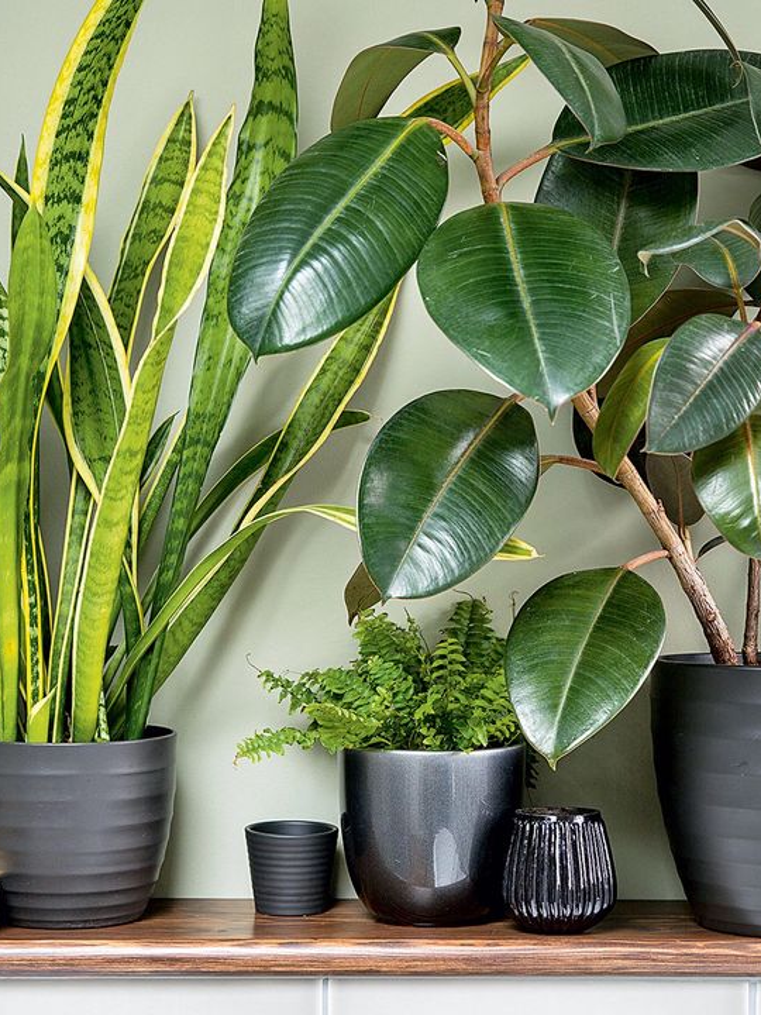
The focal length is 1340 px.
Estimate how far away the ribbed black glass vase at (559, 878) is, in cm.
118.9
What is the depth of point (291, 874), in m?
1.307
